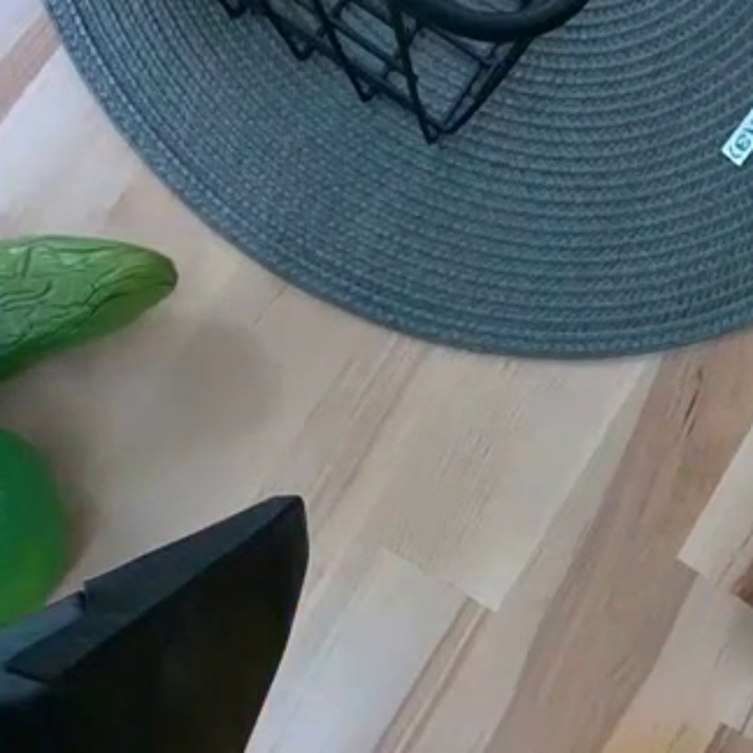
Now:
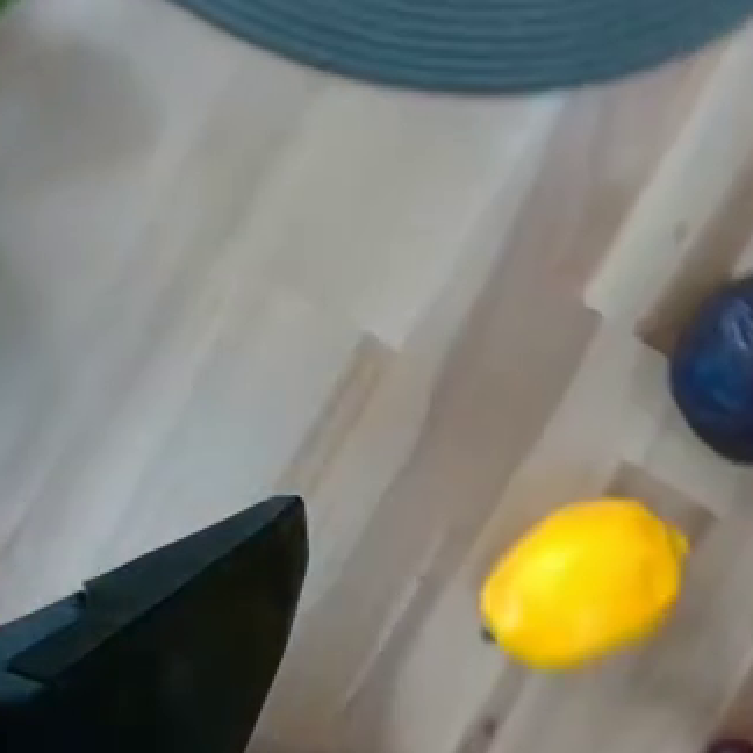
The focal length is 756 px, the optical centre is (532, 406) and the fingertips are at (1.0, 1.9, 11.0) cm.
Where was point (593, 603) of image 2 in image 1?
out of view
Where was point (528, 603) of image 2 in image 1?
out of view
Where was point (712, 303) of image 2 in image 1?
out of view
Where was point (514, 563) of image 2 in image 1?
out of view
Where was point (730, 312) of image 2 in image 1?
out of view
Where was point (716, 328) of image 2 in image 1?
out of view
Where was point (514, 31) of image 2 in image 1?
[615, 302]
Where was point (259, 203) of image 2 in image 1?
[366, 468]
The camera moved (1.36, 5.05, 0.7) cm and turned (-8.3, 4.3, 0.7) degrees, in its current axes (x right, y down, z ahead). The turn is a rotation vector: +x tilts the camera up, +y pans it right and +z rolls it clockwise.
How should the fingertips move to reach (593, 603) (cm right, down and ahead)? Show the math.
In image 1: out of view, so can't triangulate
Depth by eye ≈ 22.7 cm
Right of the camera = (x - centre x) · depth / focal length = (593 - 532) · 22.7 / 756 = 1.8 cm
Down from the camera = (y - centre y) · depth / focal length = (603 - 406) · 22.7 / 756 = 5.9 cm
Offset = (right, down, depth) - fingertips = (1.8, 5.9, 22.7) - (1.0, 1.9, 11.0) = (0.8, 4.0, 11.7) cm
Is that point where the fingertips would close? no
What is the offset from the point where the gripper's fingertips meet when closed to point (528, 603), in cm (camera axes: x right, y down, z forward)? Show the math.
In image 1: out of view, so can't triangulate
Depth by eye ≈ 22.8 cm
Right of the camera = (x - centre x) · depth / focal length = (528 - 532) · 22.8 / 756 = -0.1 cm
Down from the camera = (y - centre y) · depth / focal length = (603 - 406) · 22.8 / 756 = 5.9 cm
Offset = (right, down, depth) - fingertips = (-0.1, 5.9, 22.8) - (1.0, 1.9, 11.0) = (-1.1, 4.0, 11.8) cm
Is that point where the fingertips would close? no
